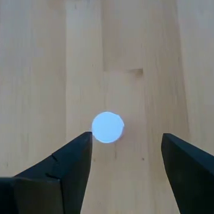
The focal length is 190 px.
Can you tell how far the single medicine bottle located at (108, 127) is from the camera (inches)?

Approximately 6.4 inches.

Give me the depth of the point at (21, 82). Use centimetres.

Approximately 24.4 centimetres.

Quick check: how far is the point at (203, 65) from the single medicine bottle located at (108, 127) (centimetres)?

Approximately 14.4 centimetres.

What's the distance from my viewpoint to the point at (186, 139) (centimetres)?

Approximately 21.1 centimetres.

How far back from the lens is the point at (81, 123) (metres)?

Approximately 0.227 metres.

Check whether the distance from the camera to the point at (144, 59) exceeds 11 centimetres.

Yes.

